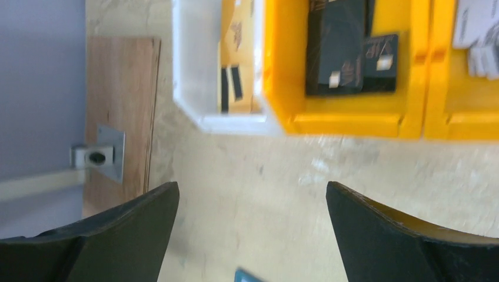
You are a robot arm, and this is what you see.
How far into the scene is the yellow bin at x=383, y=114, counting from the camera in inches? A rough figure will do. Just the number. 8
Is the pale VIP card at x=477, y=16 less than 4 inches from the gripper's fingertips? no
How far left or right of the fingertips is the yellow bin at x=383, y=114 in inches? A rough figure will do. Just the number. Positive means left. -4
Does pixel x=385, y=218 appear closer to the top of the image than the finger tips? no
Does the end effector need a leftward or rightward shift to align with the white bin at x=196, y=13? left
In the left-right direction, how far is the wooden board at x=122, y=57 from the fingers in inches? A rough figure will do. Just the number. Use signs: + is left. 9
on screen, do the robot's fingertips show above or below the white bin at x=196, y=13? below
